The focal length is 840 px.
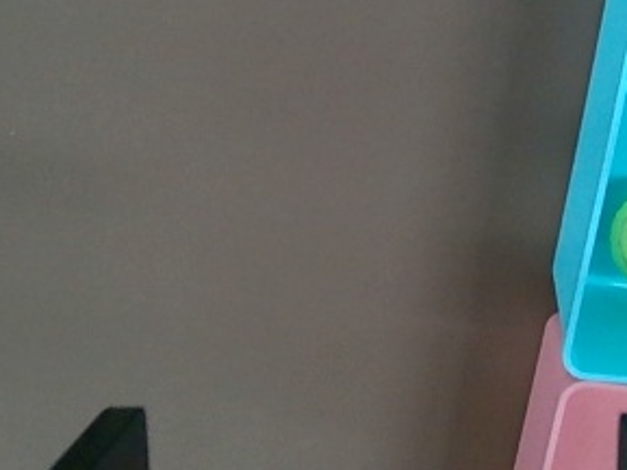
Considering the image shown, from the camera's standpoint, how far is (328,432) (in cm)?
58.8

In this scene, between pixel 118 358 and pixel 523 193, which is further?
pixel 118 358

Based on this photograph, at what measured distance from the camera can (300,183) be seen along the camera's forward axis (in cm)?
52.3

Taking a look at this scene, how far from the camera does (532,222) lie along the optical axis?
0.517m

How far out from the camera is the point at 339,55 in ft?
1.609

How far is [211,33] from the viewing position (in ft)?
1.623

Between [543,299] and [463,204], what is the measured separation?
3.33 inches

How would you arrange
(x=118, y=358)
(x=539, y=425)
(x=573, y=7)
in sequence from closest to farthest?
1. (x=573, y=7)
2. (x=539, y=425)
3. (x=118, y=358)

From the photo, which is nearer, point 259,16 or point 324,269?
point 259,16

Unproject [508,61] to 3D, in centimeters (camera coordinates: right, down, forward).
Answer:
(11.5, -10.2, 48.0)

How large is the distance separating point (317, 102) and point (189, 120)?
0.254 ft

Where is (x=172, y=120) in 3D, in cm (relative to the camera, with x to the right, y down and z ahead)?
(-8.3, -7.0, 51.7)

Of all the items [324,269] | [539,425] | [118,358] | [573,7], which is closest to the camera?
[573,7]

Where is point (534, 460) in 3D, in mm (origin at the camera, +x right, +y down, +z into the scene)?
(133, 134, 505)

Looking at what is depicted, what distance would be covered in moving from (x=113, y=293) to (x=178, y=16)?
7.24 inches

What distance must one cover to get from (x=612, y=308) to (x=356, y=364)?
0.170 m

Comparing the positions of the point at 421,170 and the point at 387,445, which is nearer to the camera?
the point at 421,170

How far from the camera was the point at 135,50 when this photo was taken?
1.652 feet

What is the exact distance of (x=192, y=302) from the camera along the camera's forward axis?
562 millimetres

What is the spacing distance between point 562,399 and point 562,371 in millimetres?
24

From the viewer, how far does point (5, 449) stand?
0.618 meters

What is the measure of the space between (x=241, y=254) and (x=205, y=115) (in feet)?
0.300

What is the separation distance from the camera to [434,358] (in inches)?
22.02
